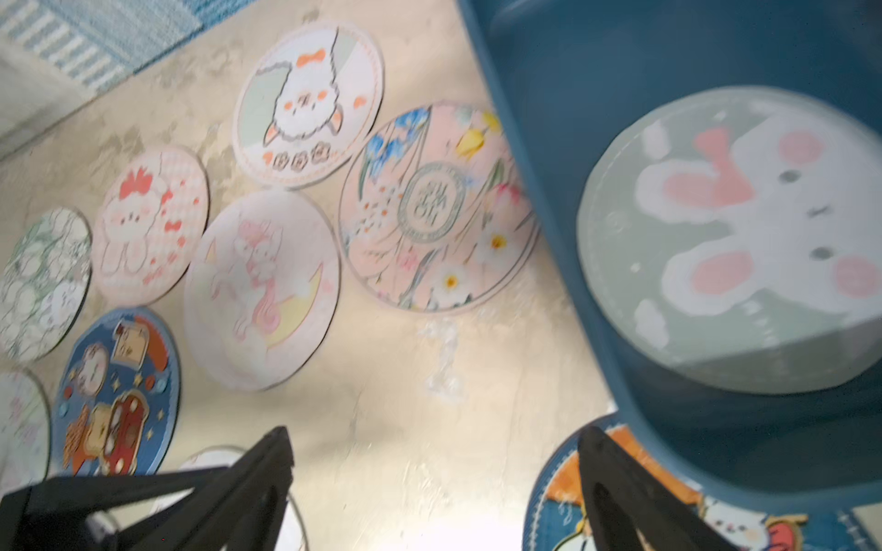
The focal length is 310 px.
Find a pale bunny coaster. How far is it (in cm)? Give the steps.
Pixel: (740, 238)
Edges: (728, 87), (728, 389)
Apparent span = 389 - 87 = 302 px
True span: about 18.5 cm
Depth = focal length * true span / apparent span = 310 * 18.5 / 302 = 19.0 cm
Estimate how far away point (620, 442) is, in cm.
19.4
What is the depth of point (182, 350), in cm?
31.0
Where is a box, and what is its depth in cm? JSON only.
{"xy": [597, 95], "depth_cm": 23.4}
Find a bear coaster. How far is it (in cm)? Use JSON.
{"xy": [562, 491], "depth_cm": 19.9}
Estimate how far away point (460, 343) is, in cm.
23.5
